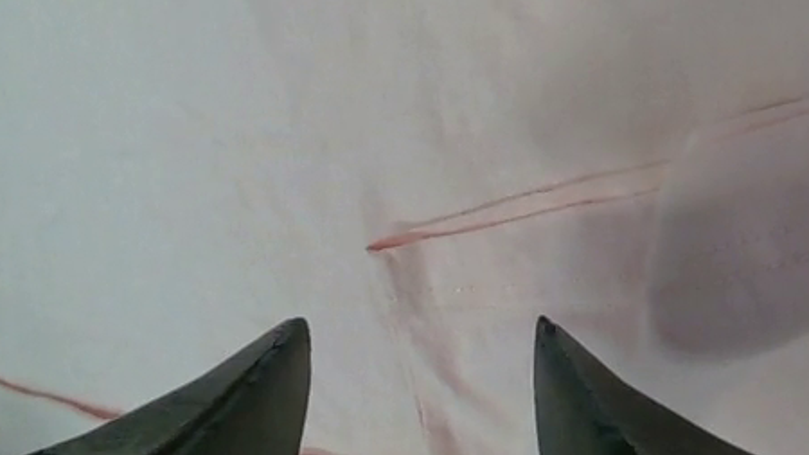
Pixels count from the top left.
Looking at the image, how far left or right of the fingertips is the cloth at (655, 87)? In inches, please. Around 2.1 in right.
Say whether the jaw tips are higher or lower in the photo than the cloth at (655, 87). In the photo, the jaw tips appear lower than the cloth at (655, 87).
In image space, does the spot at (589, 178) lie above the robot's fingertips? Yes.
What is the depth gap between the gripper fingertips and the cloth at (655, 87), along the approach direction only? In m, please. Estimated 0.051 m.
